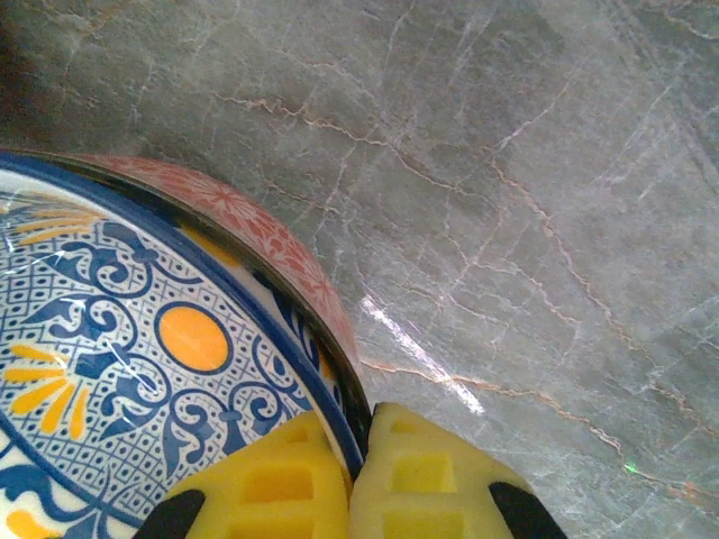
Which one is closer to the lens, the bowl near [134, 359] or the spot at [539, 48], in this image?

the spot at [539, 48]

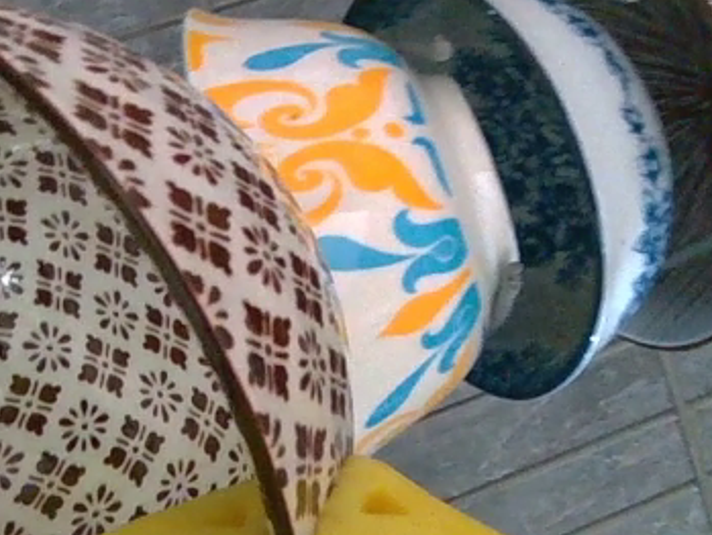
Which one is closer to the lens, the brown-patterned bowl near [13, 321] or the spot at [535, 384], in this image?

the brown-patterned bowl near [13, 321]

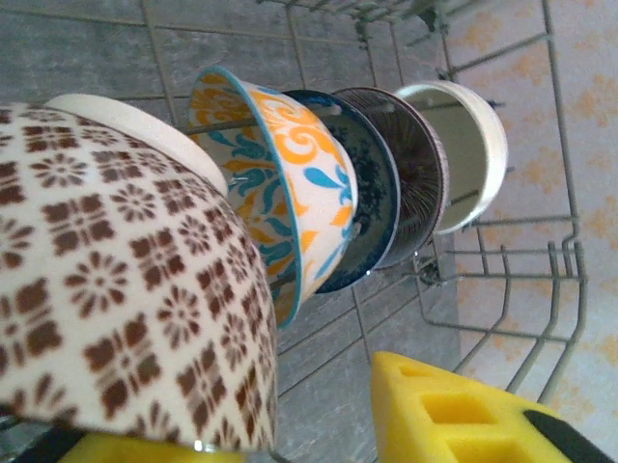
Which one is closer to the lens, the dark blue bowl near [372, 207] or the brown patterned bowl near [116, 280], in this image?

the brown patterned bowl

